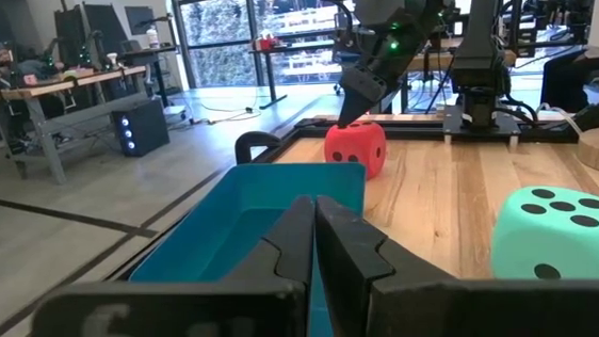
If x runs from the photo's left edge rightward, is the red die located at 357,143's x minus the turquoise die located at 557,230's x positive?
Answer: No
A horizontal scan of the image sees the turquoise die located at 557,230 before the red die located at 357,143. At which edge, left or right, does the scan finish?
Answer: Left
